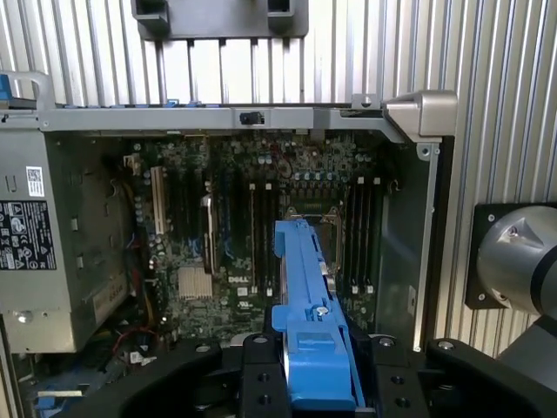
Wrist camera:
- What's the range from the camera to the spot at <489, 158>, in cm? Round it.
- about 47 cm
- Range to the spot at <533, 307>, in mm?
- about 425 mm
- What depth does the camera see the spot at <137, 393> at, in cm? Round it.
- about 9 cm
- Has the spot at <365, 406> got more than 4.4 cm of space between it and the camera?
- yes
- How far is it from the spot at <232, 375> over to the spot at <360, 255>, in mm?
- about 386 mm
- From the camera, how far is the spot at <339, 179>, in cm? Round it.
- about 45 cm
